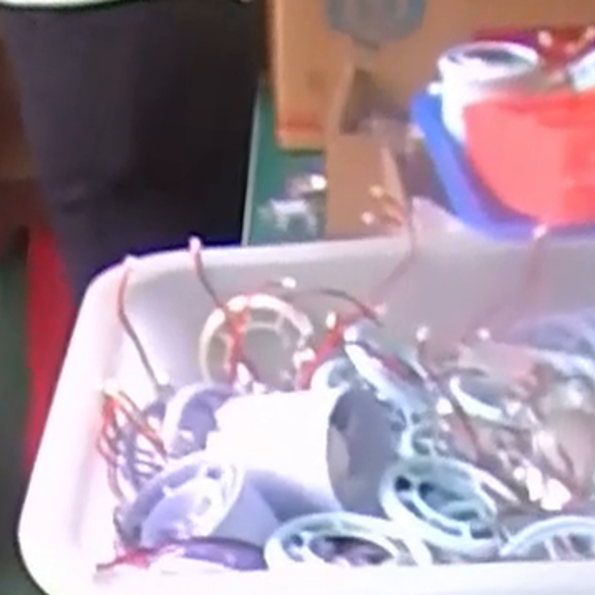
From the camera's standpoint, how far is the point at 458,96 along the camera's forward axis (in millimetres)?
720

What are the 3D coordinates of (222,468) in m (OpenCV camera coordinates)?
(-0.027, 0.062, 0.433)

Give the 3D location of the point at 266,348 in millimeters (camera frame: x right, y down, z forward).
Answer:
(-15, 24, 568)

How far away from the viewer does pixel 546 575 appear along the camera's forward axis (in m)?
0.358

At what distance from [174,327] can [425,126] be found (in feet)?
0.840

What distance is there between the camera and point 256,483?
17.00 inches

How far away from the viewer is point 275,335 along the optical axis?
567 mm

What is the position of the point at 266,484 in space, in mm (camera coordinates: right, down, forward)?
(-11, 68, 435)

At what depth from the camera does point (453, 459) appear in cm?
47.3

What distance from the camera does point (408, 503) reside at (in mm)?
443

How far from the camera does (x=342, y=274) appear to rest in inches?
22.77

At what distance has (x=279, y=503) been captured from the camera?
16.89 inches

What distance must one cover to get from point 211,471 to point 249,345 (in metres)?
0.141

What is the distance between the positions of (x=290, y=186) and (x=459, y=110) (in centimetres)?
22.2

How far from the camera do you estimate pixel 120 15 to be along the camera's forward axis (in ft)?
3.380
